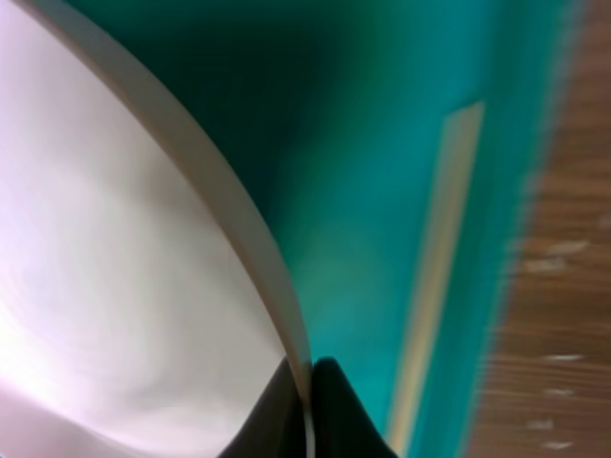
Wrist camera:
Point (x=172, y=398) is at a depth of 13.2 cm.
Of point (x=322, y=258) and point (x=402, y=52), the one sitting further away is point (x=322, y=258).
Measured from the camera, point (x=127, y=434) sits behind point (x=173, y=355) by 2.3 cm.
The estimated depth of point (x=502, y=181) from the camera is 13.8 cm.
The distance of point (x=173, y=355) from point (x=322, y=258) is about 6.2 cm.
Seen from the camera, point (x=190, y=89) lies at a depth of 12.9 cm.
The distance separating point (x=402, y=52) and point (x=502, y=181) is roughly 5.4 cm.
